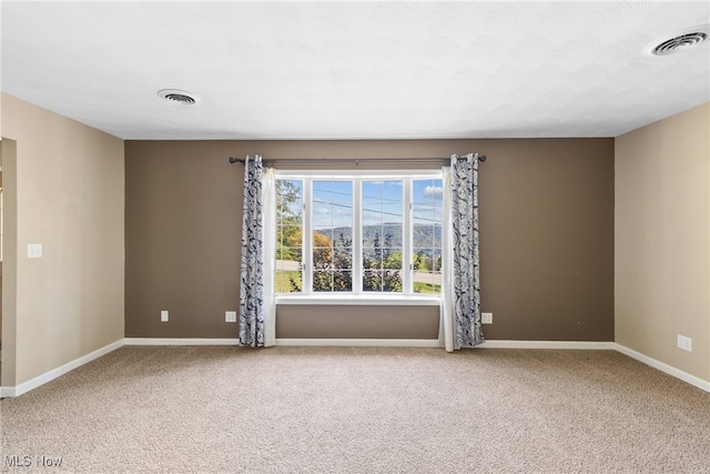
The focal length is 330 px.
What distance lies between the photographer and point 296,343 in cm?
389

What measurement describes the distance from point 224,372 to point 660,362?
4.21m

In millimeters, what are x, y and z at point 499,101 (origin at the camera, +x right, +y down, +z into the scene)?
(1211, -1133, 2773)

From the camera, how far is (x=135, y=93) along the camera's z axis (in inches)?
103

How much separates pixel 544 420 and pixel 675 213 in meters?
2.34

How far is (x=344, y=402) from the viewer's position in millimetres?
2613

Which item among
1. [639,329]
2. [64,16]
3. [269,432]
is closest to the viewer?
[64,16]

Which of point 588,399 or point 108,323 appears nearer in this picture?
point 588,399

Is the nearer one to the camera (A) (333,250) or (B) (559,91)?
(B) (559,91)

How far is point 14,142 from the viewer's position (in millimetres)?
2703

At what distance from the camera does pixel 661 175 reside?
3.21 meters

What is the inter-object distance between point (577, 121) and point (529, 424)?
2.79m

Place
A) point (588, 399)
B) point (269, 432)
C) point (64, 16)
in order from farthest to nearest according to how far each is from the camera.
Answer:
point (588, 399) > point (269, 432) > point (64, 16)

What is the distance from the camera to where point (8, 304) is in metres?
2.71

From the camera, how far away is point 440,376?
3.07 m

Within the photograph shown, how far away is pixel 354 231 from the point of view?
4.03 metres

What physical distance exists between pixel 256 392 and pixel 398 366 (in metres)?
1.36

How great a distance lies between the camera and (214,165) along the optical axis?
12.8 feet

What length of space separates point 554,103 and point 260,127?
2.75 m

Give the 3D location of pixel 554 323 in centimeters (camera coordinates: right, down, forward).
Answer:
(229, 100, 381)

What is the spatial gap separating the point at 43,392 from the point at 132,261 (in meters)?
1.54

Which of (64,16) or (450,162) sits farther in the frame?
(450,162)

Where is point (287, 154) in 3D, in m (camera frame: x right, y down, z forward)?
(-0.79, -0.97, 3.90)
